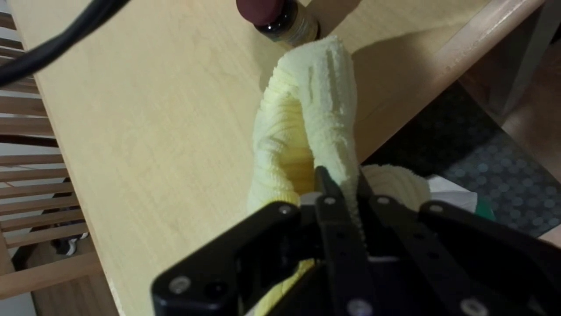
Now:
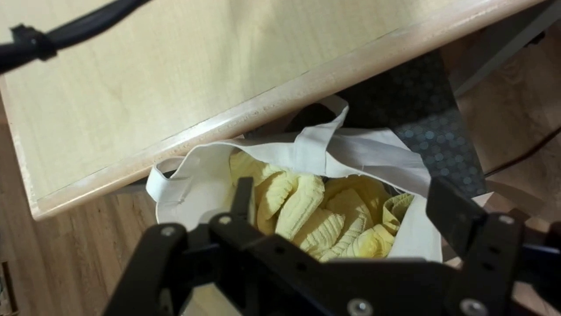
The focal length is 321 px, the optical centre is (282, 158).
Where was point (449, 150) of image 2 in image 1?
[512, 177]
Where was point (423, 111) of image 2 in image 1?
[465, 146]
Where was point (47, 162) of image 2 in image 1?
[135, 299]
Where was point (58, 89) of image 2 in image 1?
[133, 234]
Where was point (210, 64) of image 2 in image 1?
[238, 180]
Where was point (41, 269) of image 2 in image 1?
out of view
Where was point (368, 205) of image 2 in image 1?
hidden
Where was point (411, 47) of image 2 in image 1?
[401, 114]
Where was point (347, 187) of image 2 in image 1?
hidden
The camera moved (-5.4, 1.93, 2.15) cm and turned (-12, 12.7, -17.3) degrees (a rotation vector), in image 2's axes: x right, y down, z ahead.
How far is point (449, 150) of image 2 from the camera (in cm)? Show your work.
Match in image 1: (512, 177)
Lens distortion: small
Without the rotation = (512, 177) rotated by (12, -12.7, 17.3) degrees = (413, 162)
Parallax in x = 413 - 449 = -36 px
Pixels from centre = 413 - 282 = 131 px
Depth = (focal length * move right - pixels from centre * move ahead) / parallax = (321 * (-5.4) - 131 * 2.15) / (-36) = (-1733.4 - 281.65) / (-36) = -2015.05 / (-36) = 56.0 cm
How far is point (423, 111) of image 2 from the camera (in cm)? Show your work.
Match in image 1: (465, 146)
Lens distortion: small
Without the rotation = (465, 146) rotated by (12, -12.7, 17.3) degrees = (388, 123)
Parallax in x = 388 - 423 = -35 px
Pixels from centre = 388 - 282 = 106 px
Depth = (focal length * move right - pixels from centre * move ahead) / parallax = (321 * (-5.4) - 106 * 2.15) / (-35) = (-1733.4 - 227.9) / (-35) = -1961.3 / (-35) = 56.0 cm
